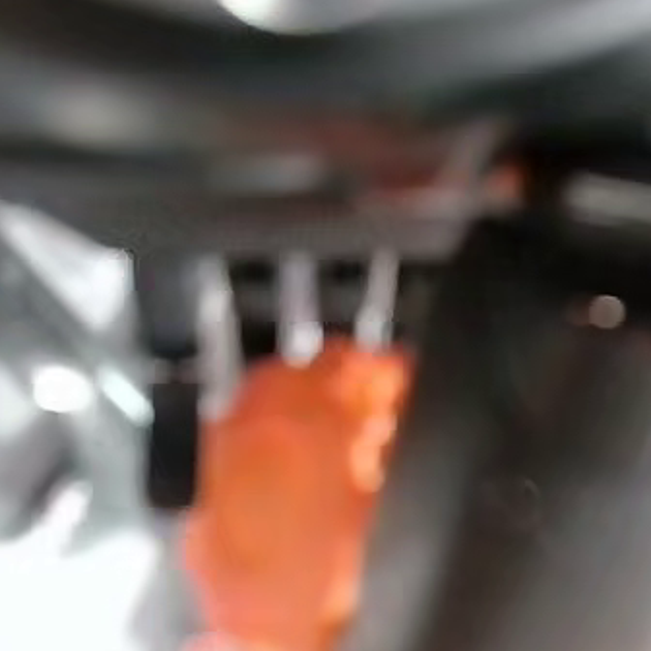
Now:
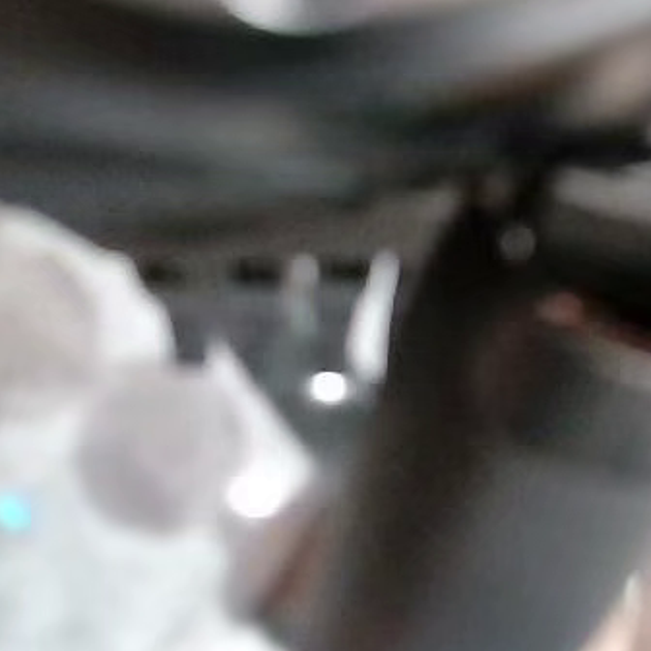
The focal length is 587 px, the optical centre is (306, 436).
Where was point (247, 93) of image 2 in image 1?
on the gripper
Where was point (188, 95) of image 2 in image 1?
on the gripper
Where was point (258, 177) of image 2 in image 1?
on the gripper
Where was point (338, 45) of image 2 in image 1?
on the gripper
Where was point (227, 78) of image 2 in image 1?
on the gripper
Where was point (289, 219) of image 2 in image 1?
on the gripper
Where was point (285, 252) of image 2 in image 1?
on the gripper
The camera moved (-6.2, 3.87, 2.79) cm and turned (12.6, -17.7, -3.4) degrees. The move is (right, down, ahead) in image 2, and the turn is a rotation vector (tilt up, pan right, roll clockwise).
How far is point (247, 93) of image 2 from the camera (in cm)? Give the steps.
Match in image 1: it moves with the camera, so can't triangulate
Depth ≈ 4.6 cm
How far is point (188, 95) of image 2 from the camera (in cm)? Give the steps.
Match in image 1: it moves with the camera, so can't triangulate
Depth ≈ 4.6 cm
